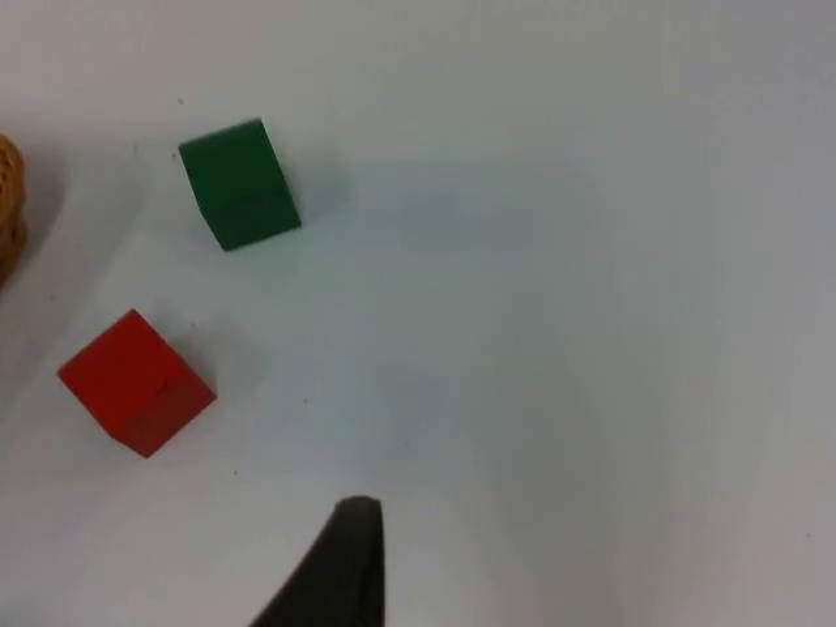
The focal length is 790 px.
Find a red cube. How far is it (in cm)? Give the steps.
Pixel: (133, 380)
Opposite edges: (96, 339), (177, 431)
Apparent size = √((177 − 96)² + (431 − 339)²) = 123 px
Physical size ≈ 6.5 cm
Distance = focal length × physical size ÷ apparent size = 790 × 6.5 ÷ 123 = 41.7 cm
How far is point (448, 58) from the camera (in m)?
0.534
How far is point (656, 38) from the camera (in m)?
0.531
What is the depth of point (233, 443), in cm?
43.5
